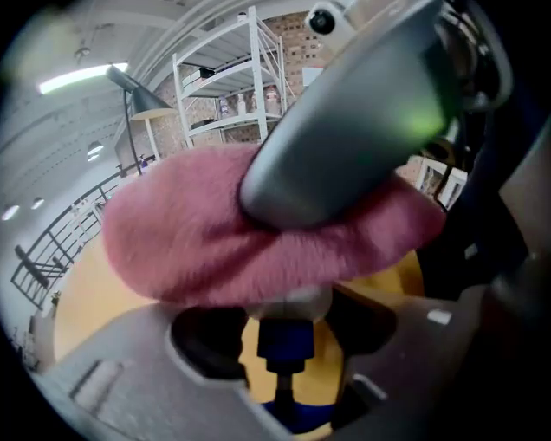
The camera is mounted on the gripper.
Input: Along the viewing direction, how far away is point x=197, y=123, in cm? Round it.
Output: The camera is 103 centimetres from point x=197, y=123.
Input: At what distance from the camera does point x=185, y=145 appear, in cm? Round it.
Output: The camera is 188 centimetres from point x=185, y=145.
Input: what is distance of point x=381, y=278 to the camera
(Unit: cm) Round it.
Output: Estimated at 12 centimetres.
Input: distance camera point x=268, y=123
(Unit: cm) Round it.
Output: I'd estimate 130 centimetres.
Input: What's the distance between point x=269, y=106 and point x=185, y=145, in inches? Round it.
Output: Approximately 70 inches.
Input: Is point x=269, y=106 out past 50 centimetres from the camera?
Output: yes
